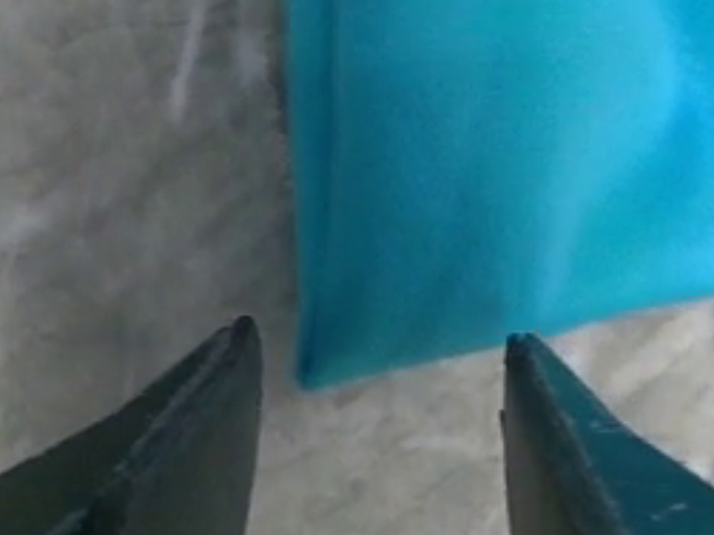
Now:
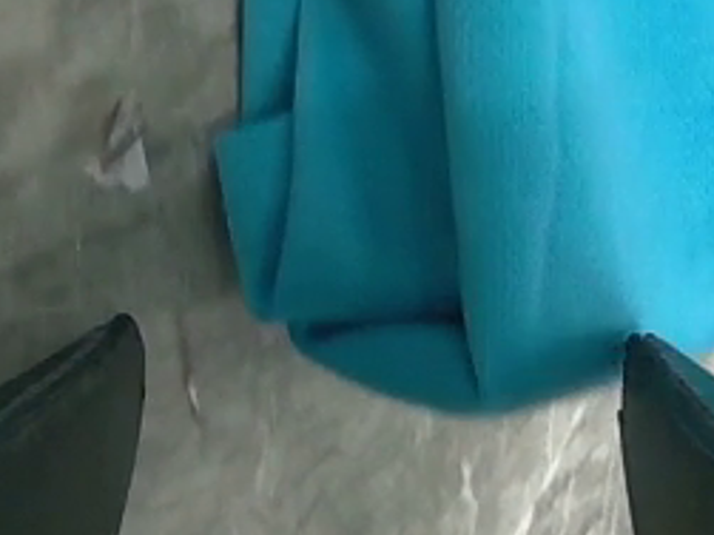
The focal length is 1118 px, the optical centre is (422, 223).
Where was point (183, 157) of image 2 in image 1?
moved
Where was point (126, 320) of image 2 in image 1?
on the gripper
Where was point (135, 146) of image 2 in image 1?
moved
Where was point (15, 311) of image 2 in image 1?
moved
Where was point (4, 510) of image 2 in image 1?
on the gripper
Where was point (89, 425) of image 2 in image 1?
on the gripper
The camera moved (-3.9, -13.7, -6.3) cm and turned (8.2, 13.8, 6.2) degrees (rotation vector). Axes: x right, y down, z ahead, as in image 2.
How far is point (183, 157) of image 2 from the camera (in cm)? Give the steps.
Match in image 1: it moved, so can't triangulate
Depth by eye ≈ 15.9 cm
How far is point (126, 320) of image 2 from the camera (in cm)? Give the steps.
Match in image 1: it moves with the camera, so can't triangulate
Depth by eye ≈ 14.8 cm
